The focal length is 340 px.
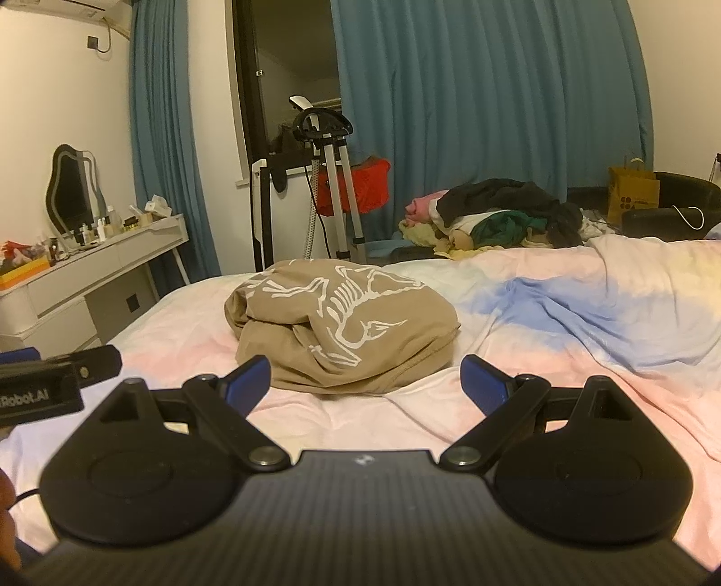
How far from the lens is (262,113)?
1709 millimetres

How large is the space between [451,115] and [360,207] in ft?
2.167

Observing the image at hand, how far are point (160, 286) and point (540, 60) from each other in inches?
97.21

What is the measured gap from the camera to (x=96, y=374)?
11.9 cm

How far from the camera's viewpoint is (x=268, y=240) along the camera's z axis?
1238 millimetres

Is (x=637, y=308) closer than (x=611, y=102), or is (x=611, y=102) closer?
(x=637, y=308)

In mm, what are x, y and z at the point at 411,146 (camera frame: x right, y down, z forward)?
(212, -640, 1495)

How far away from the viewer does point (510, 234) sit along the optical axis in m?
1.139

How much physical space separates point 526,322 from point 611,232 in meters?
1.112

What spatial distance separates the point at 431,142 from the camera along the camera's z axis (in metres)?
1.486

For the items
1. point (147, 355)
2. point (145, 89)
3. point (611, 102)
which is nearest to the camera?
point (147, 355)

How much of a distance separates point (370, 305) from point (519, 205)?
100.4 centimetres

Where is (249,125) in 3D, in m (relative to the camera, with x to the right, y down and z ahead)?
(-0.684, -0.907, 1.722)

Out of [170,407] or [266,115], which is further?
[266,115]

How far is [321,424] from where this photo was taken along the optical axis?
0.983 ft

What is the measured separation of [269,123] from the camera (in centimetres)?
173.8

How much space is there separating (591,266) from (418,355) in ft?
1.332

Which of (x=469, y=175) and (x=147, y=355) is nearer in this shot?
(x=147, y=355)

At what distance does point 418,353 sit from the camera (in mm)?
357

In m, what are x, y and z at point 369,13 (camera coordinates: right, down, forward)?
(0.012, -1.306, 1.255)

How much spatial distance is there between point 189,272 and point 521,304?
1.840 metres

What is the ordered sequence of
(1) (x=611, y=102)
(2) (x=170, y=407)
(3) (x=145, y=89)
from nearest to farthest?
(2) (x=170, y=407) → (1) (x=611, y=102) → (3) (x=145, y=89)

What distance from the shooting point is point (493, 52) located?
125.8cm
